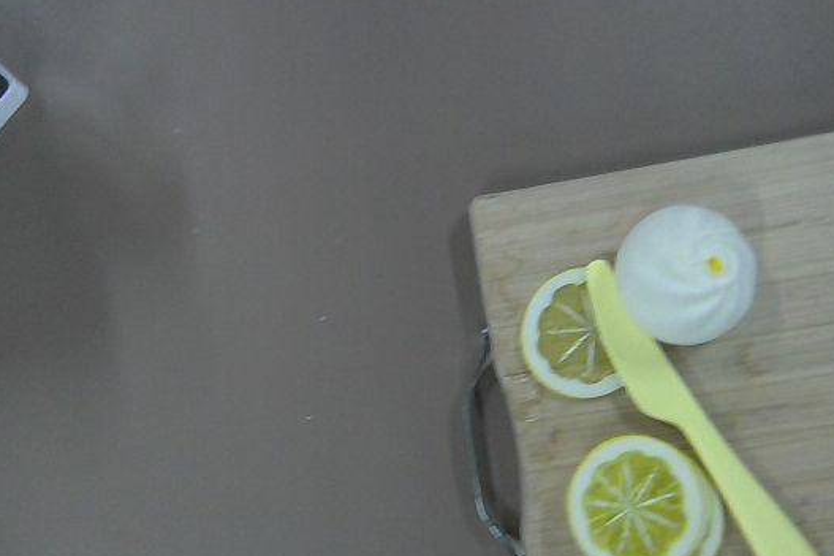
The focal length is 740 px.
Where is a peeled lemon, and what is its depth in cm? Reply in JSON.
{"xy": [684, 262], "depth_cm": 30.0}
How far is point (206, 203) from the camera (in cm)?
37.0
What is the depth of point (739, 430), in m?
0.330
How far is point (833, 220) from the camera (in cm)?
33.8
